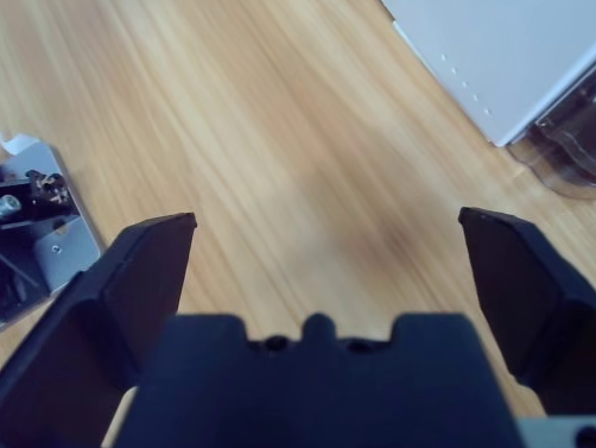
From the camera's point of view, which is nearer: the surface at (582, 87) or the surface at (207, 38)?
Answer:
Looks like the surface at (582, 87).
From the camera's point of view, which is nearer: the surface at (515, 106) or the surface at (100, 10)?
Answer:
Looks like the surface at (515, 106).
Let me know the depth of the surface at (189, 137).
Answer:
Around 26.7 centimeters.
Quick check: how far is the surface at (582, 87) from the surface at (207, 38)?
Answer:
It's about 25.3 centimeters.
How far off is the surface at (249, 18) from whoever took this picture?
Answer:
Roughly 28.3 centimeters.
How far does the camera sit from the surface at (39, 61)?
Answer:
Maybe 29.6 centimeters.
